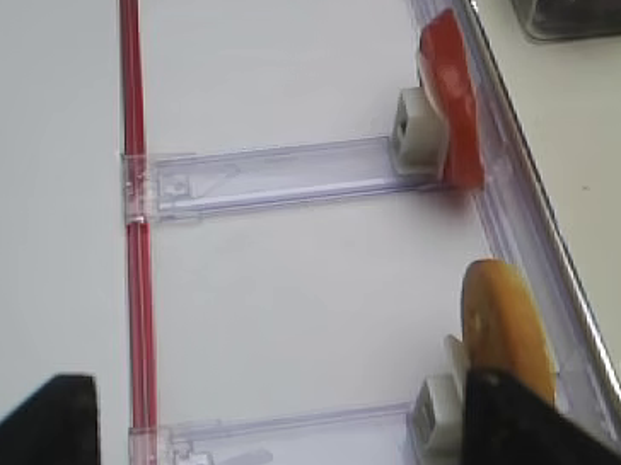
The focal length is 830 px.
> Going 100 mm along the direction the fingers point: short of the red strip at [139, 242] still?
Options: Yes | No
Yes
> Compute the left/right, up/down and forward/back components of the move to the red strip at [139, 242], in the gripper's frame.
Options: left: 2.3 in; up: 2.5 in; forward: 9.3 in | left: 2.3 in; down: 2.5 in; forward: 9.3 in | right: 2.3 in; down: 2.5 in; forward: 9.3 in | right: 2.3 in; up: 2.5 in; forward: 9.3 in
left: 2.3 in; down: 2.5 in; forward: 9.3 in
